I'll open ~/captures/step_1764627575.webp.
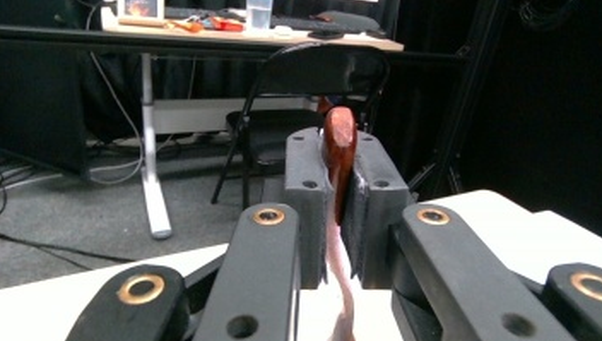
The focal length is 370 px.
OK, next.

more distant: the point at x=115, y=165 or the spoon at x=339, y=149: The point at x=115, y=165
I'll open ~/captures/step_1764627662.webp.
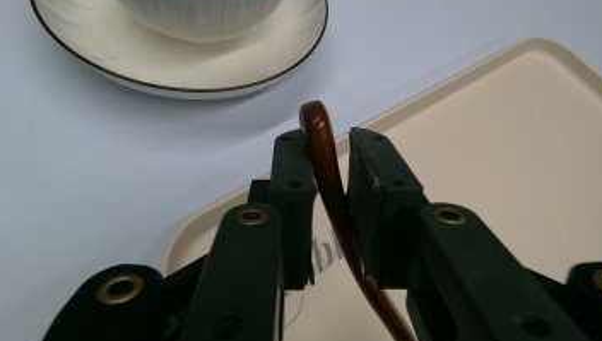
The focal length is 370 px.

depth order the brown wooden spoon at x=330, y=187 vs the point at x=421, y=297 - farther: The brown wooden spoon at x=330, y=187
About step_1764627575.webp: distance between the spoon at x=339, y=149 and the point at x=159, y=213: 1.40 m
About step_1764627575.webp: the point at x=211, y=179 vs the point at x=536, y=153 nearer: The point at x=536, y=153
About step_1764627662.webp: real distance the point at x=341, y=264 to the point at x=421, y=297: 0.12 m
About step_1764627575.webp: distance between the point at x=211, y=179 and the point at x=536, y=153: 1.29 m
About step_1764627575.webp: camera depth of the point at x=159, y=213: 1.37 m
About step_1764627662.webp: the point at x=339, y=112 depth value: 0.25 m
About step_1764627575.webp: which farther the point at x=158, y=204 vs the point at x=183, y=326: The point at x=158, y=204
